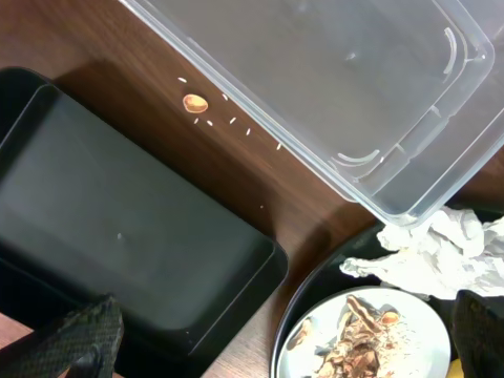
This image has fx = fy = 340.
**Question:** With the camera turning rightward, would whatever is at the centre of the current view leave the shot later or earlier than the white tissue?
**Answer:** Earlier

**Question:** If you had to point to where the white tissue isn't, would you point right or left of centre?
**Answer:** Left

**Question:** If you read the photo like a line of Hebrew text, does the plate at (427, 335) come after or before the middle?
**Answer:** Before

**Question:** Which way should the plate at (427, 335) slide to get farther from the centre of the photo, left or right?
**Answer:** Right

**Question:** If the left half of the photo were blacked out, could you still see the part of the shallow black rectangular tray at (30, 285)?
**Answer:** No

